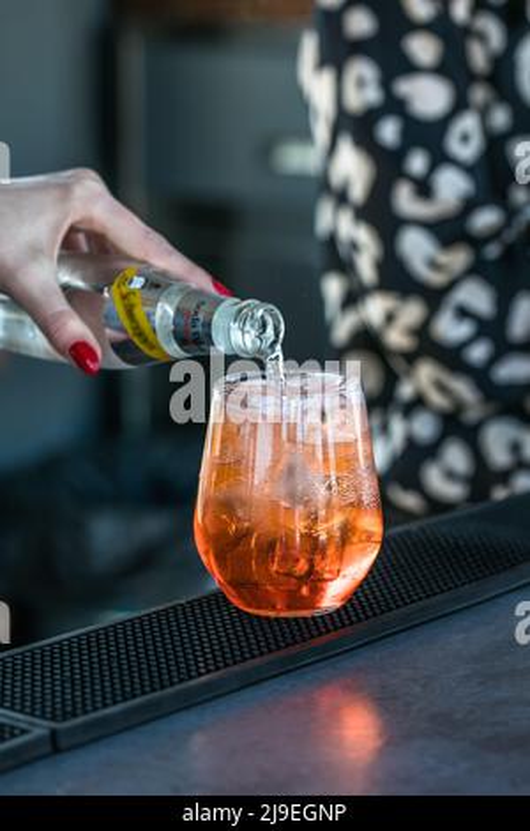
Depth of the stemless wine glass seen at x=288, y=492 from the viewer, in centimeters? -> Close to 116.4 centimeters.
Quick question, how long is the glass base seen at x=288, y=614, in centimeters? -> close to 5.1 centimeters
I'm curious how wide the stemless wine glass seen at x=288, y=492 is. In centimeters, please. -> About 8.5 centimeters, judging by the image.
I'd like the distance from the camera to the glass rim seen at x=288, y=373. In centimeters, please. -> That's 120.1 centimeters.
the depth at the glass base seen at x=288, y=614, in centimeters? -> Estimated at 121.2 centimeters.
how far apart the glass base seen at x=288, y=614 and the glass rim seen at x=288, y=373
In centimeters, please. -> That's roughly 11.8 centimeters.
